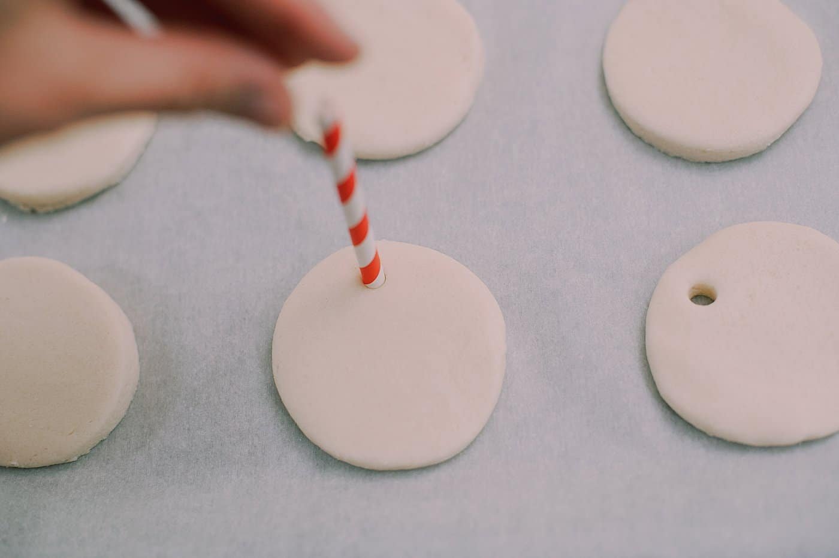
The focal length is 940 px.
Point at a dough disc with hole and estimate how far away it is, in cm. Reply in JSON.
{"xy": [390, 358], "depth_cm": 27.3}
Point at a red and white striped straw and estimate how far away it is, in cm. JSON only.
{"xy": [350, 199], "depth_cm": 22.8}
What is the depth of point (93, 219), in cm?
31.5
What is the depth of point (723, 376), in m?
0.266
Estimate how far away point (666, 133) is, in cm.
30.1
